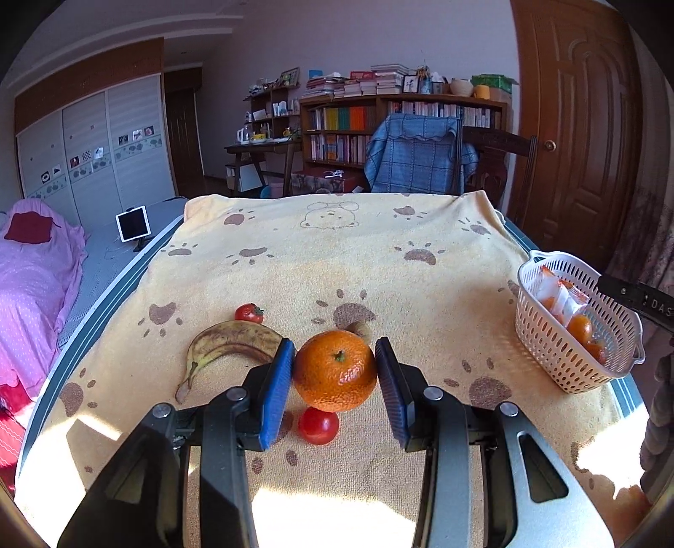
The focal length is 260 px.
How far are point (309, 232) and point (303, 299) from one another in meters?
0.158

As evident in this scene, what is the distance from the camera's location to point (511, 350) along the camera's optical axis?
0.217m

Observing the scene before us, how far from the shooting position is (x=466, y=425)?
0.060m

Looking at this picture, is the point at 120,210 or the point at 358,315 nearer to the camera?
the point at 358,315

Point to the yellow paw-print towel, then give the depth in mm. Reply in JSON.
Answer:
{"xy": [379, 261], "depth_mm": 339}

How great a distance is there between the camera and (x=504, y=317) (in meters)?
0.254

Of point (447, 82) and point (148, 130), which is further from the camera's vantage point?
point (148, 130)

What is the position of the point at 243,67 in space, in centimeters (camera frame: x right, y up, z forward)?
(-123.3, 285.1, 248.9)

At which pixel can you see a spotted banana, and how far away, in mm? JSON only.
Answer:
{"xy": [228, 342], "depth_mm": 217}

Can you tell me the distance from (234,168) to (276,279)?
126.60 inches

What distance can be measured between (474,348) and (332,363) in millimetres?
188

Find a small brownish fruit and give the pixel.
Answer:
[361,330]

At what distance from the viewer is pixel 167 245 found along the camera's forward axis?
403 mm

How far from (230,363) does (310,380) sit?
0.149m

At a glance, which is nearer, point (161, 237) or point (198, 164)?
point (161, 237)

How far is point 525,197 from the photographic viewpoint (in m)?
0.924

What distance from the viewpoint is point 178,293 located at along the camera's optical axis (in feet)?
0.983

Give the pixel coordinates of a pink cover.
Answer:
[30,287]

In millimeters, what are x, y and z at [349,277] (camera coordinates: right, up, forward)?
(18, 1, 317)

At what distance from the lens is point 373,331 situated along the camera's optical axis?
25.3 centimetres

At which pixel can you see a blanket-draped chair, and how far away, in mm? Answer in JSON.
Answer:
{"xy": [417, 156], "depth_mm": 1234}

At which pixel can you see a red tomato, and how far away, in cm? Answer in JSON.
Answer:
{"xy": [319, 426], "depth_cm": 15.5}

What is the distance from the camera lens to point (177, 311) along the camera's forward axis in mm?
274
